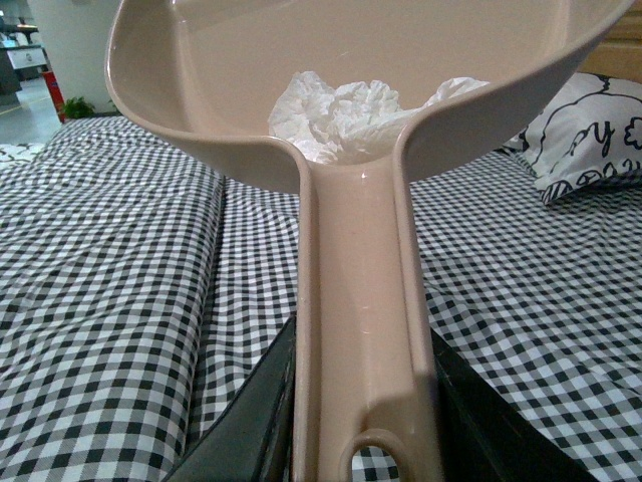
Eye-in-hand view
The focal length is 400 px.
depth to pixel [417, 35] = 19 cm
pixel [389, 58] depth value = 19 cm
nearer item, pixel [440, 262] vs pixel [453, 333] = pixel [453, 333]
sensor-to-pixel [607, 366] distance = 41 cm
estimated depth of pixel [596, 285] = 54 cm
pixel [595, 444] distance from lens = 35 cm
